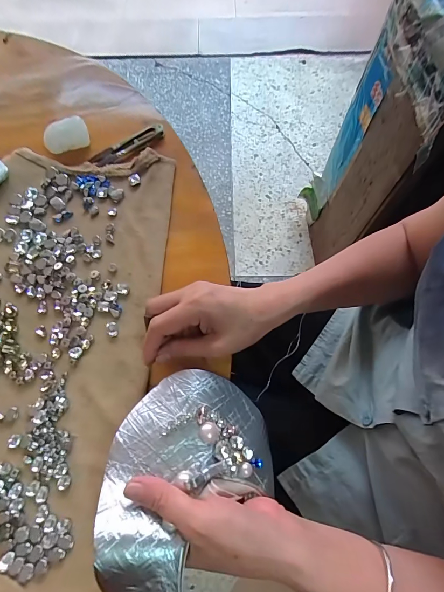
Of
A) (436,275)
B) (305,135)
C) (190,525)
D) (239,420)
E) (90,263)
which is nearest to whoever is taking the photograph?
(190,525)

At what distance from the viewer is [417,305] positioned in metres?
0.283

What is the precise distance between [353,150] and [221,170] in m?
0.587

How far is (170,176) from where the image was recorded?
388 millimetres

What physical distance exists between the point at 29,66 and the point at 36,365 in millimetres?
428

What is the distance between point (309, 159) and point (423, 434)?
1160 millimetres

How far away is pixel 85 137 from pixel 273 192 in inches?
35.83

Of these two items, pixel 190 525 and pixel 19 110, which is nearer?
pixel 190 525

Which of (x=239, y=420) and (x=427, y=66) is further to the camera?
(x=427, y=66)

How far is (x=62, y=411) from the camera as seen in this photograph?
305mm

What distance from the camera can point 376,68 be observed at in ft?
2.035

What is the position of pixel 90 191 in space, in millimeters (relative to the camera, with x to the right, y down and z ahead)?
(-157, -125, 383)

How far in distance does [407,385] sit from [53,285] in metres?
0.382

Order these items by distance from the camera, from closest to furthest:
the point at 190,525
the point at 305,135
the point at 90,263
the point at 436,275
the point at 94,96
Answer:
1. the point at 190,525
2. the point at 436,275
3. the point at 90,263
4. the point at 94,96
5. the point at 305,135

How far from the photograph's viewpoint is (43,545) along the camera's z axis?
0.888 ft

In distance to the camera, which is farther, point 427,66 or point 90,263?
point 427,66

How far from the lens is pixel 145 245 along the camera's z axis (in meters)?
0.361

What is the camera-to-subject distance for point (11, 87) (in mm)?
449

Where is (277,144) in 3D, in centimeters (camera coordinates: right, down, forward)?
(21.9, -59.3, 126.3)

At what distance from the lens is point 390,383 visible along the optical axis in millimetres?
351

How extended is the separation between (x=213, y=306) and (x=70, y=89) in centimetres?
39.3

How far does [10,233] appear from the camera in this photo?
0.366 m

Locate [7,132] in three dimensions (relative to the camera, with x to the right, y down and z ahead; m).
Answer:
(-0.284, -0.216, 0.426)
